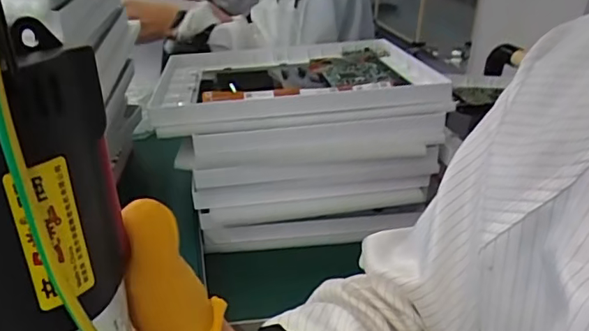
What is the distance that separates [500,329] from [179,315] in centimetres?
18.4

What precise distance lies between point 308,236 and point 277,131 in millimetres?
134

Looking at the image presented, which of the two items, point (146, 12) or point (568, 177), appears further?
point (146, 12)

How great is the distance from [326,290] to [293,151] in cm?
18.8

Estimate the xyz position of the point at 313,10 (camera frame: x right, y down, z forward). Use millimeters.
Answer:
(29, -238, 809)

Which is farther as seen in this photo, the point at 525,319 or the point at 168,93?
the point at 168,93

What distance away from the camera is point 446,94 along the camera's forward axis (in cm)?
50.7

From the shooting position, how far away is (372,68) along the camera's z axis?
0.601 meters

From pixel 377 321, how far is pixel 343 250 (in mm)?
273

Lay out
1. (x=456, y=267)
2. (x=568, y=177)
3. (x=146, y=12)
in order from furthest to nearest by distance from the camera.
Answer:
(x=146, y=12) → (x=456, y=267) → (x=568, y=177)

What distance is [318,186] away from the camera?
0.525 metres

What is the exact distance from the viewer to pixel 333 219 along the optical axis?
555 mm

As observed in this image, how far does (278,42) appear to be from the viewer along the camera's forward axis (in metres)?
0.748

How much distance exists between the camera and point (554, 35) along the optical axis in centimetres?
29.1

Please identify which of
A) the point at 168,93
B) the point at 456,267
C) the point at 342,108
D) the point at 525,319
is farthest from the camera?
the point at 168,93

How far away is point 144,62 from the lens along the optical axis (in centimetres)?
76.4

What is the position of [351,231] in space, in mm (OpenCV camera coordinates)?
(61, 71, 568)

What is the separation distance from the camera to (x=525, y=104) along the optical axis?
262 mm

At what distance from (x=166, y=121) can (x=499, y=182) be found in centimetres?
31.6

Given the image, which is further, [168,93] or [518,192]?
[168,93]

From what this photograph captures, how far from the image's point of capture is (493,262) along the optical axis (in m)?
0.257

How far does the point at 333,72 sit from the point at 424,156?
0.453 feet

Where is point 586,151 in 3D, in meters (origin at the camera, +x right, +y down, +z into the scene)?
(0.122, -0.006, 0.221)
